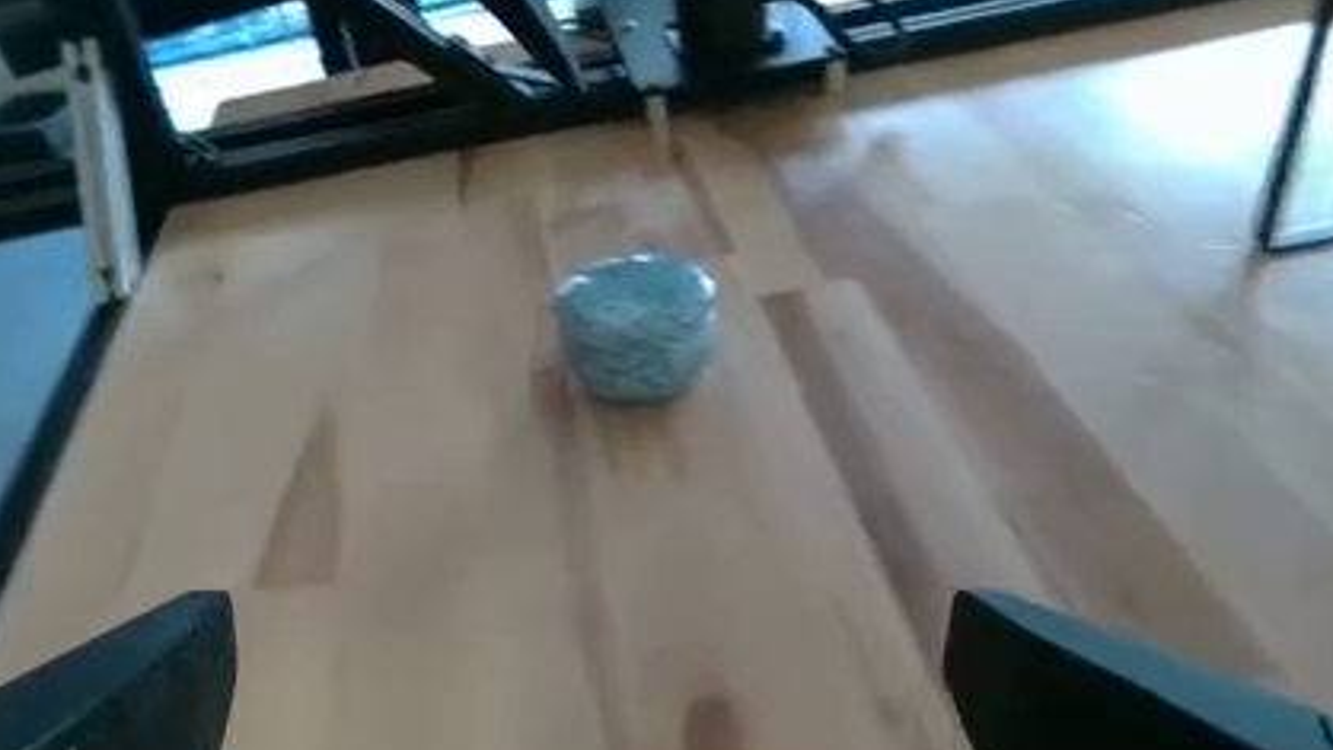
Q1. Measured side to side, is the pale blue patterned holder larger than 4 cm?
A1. Yes.

